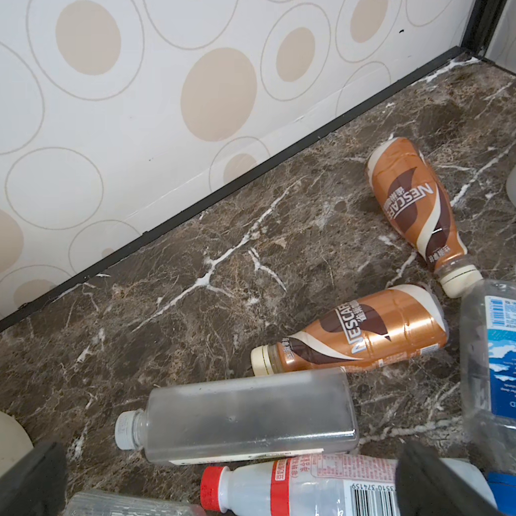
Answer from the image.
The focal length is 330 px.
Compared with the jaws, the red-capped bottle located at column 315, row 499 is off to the right.
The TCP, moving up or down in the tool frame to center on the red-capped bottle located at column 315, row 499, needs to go 0.153 meters down.
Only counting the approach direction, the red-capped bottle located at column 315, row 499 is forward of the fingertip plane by 0.080 meters.
